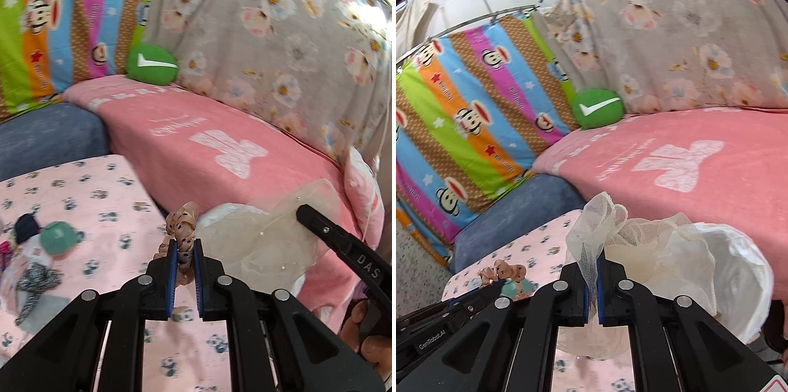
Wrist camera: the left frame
Question: Could you estimate how far the peach dotted scrunchie @ (182, 225) is from the camera? No need to be exact. Spell it out.
Answer: five inches

Question: which is nearer, the pink bed @ (214, 135) or the spot at pixel (182, 113)
Answer: the pink bed @ (214, 135)

Question: Say the depth of the spot at pixel (193, 79). No need to be exact. Spell it out.
Answer: forty-one inches

Question: Pick the nearer of the spot at pixel (301, 151) and the spot at pixel (184, 74).
Answer: the spot at pixel (301, 151)

Question: How much extra distance from the camera does the spot at pixel (73, 81) have compared with the spot at pixel (77, 258)? No need to be exact. Spell it out.
Answer: eighteen inches

Question: How far into the scene is the spot at pixel (189, 76), counting from the camera? No need to be exact. Spell it out.
Answer: forty inches

Question: How much is the distance from the peach dotted scrunchie @ (182, 225) to the pink bed @ (214, 135)? No need to be exact. Spell it out.
Answer: twenty-two inches

Question: Checking: how far is the spot at pixel (189, 76) from the spot at pixel (182, 113)? No need to be exact. Spell it out.
Answer: twenty-one inches

